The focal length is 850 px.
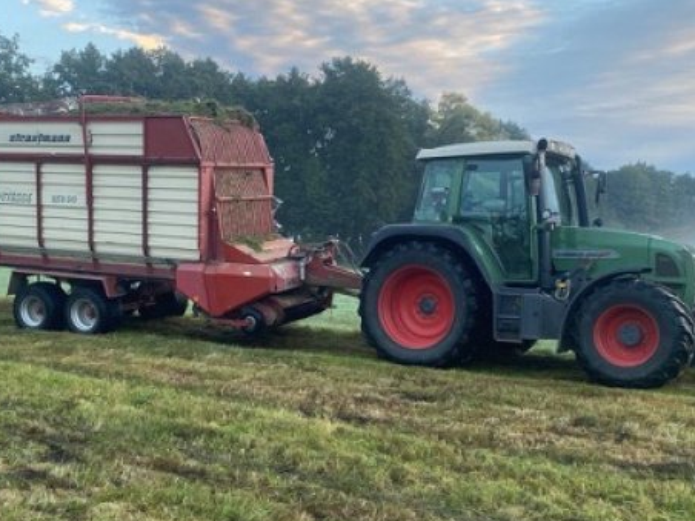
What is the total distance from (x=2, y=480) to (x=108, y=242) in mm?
5972

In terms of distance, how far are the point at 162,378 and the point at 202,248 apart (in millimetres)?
2569

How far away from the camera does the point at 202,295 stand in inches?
385

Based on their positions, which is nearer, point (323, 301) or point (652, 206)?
point (323, 301)

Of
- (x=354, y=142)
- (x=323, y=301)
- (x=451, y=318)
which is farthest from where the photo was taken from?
(x=354, y=142)

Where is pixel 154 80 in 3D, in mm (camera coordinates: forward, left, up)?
(52642, 12165, 11343)

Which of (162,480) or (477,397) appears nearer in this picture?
(162,480)

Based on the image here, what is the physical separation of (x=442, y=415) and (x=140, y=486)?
284 cm

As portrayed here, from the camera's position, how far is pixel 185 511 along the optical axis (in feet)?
14.0

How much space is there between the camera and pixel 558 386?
26.4 ft

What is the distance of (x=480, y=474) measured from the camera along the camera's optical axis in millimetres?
5271

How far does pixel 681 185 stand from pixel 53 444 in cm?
7968

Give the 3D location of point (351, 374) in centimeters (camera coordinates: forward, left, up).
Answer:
(821, -3, -110)

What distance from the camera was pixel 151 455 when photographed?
5.20m

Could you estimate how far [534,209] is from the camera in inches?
341

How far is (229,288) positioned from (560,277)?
3587 millimetres

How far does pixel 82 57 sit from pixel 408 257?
170 feet

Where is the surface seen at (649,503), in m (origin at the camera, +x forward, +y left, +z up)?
(4.90, -1.68, -1.36)

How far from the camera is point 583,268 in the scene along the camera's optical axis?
8.53m

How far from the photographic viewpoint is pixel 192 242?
985 centimetres

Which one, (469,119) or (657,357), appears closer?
(657,357)

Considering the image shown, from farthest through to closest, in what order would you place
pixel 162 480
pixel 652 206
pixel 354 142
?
pixel 652 206 > pixel 354 142 > pixel 162 480

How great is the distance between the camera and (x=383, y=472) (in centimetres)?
515
